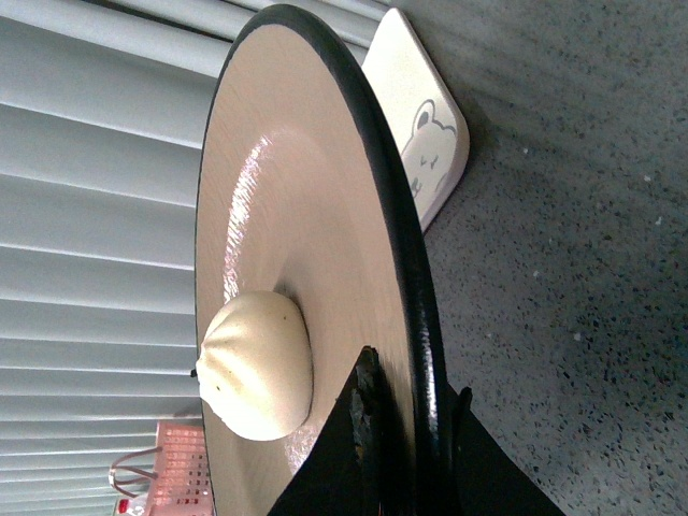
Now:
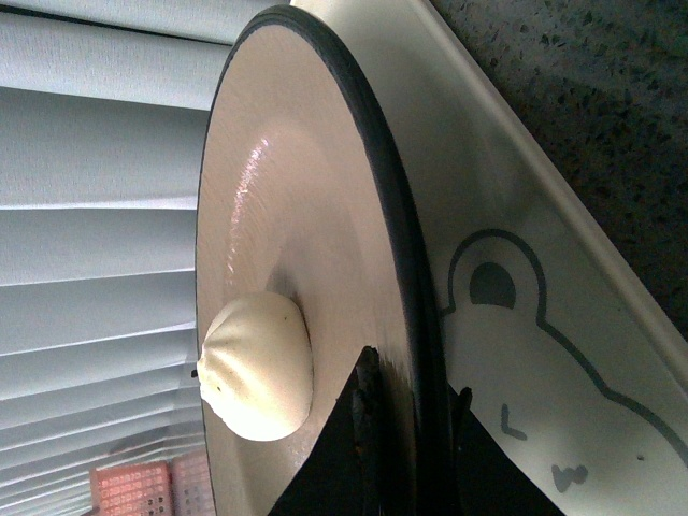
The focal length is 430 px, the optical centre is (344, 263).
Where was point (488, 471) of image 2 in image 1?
on the gripper
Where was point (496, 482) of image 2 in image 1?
on the gripper
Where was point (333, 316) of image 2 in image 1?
moved
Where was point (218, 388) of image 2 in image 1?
moved
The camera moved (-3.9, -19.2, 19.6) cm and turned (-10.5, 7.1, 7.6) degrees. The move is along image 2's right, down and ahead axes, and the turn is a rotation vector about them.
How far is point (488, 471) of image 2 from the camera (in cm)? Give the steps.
Same point in image 1: it moves with the camera, so can't triangulate
Depth ≈ 6.3 cm
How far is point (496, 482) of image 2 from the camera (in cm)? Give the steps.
Same point in image 1: it moves with the camera, so can't triangulate
Depth ≈ 6.2 cm
